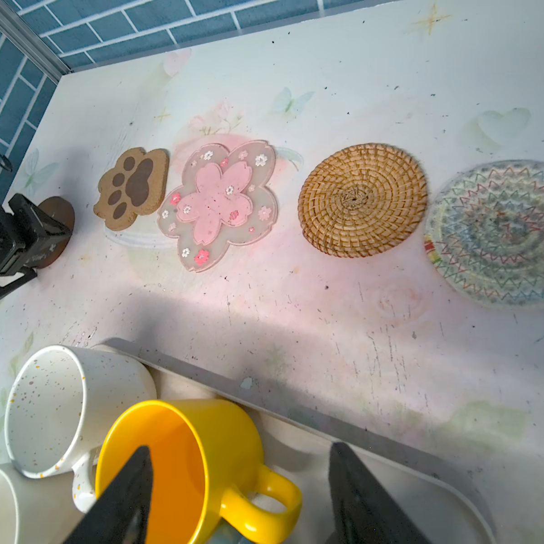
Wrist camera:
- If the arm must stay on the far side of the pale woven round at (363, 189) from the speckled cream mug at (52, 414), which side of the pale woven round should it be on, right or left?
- right
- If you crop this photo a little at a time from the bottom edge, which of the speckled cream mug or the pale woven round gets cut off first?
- the speckled cream mug
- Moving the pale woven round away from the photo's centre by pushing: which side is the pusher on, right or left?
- left
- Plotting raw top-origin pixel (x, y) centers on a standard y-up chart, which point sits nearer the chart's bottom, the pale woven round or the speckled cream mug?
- the pale woven round
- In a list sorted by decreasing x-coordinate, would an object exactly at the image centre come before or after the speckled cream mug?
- before
